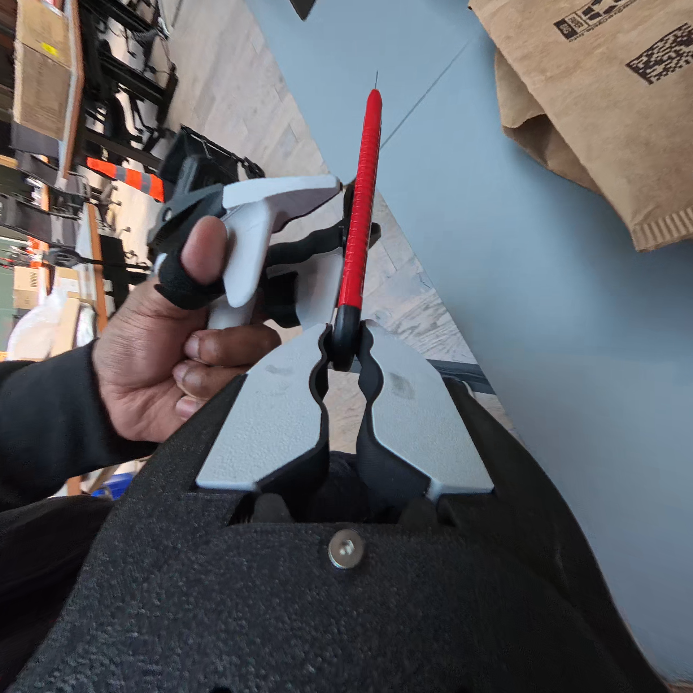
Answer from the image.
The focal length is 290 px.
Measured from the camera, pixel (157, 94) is 2797 mm away.
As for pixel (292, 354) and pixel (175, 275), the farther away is pixel (175, 275).
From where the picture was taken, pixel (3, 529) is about 189 mm away.
